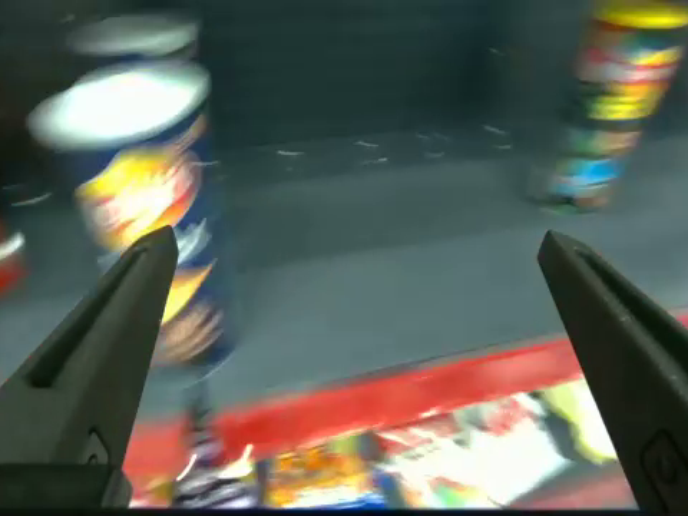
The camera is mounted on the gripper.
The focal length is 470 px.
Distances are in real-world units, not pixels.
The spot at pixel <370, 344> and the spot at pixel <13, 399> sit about 32.2 centimeters from each other.
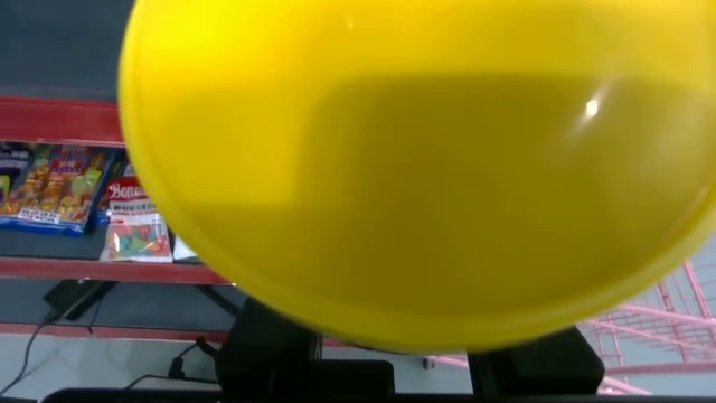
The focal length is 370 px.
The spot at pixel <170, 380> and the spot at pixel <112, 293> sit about 29.0 centimeters from each other.
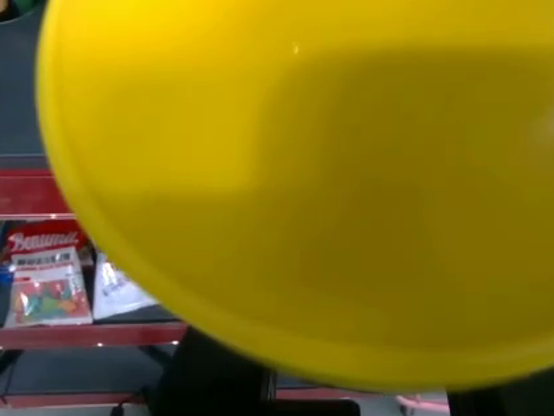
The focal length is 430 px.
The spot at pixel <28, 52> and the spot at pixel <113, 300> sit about 41.4 centimeters from each other.
